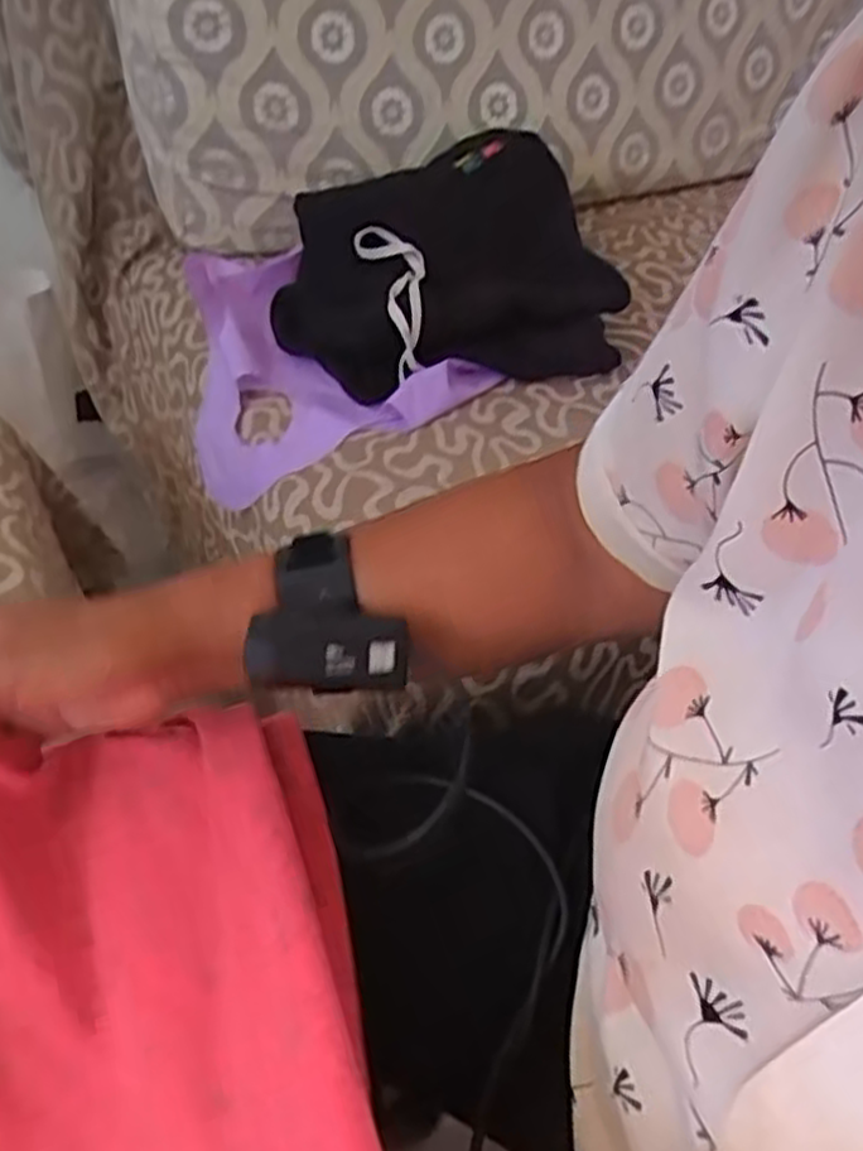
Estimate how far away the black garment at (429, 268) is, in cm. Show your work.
Opposite edges: (272, 298), (630, 296)
Actual size ≈ 30.2 cm
Size in pixels = √((630 − 272)² + (298 − 296)²) = 358 px
Focal length ≈ 900 px
Depth = focal length × actual size / size in pixels = 900 × 30.2 / 358 = 75.9 cm
